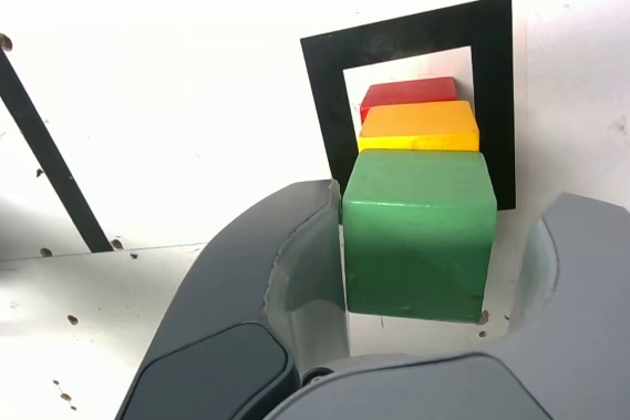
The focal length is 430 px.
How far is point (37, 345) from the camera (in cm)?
38.1
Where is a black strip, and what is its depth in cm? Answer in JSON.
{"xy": [1, 79], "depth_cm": 25.2}
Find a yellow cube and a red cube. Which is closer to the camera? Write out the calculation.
Yellow cube: at (430, 124), depth ≈ 15.0 cm
Red cube: at (434, 90), depth ≈ 19.0 cm
Compare the depths: 15.0 < 19.0
Closer to the camera: yellow cube
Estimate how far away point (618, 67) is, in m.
0.192
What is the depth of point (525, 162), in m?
0.221
